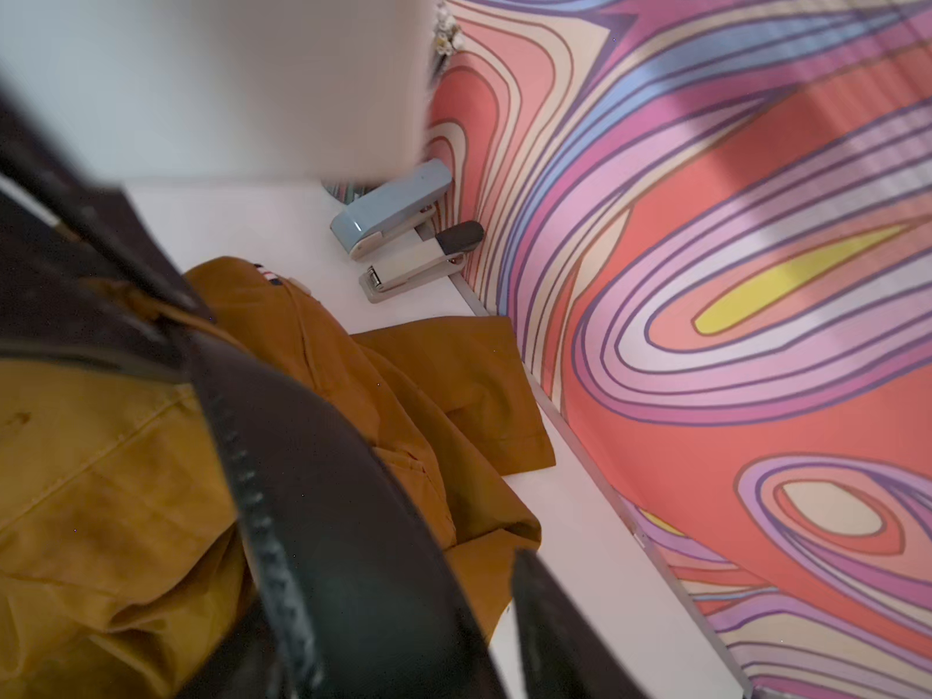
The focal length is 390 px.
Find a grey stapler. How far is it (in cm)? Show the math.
Location: (395, 207)
Opposite edges: (338, 239), (451, 177)
Apparent size = sqrt((451 - 338)^2 + (239 - 177)^2) = 129 px
True size ≈ 15.1 cm
Depth = focal length * true size / apparent size = 390 * 15.1 / 129 = 45.7 cm
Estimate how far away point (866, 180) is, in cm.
26.5
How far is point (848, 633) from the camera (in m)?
0.398
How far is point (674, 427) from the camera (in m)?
0.429
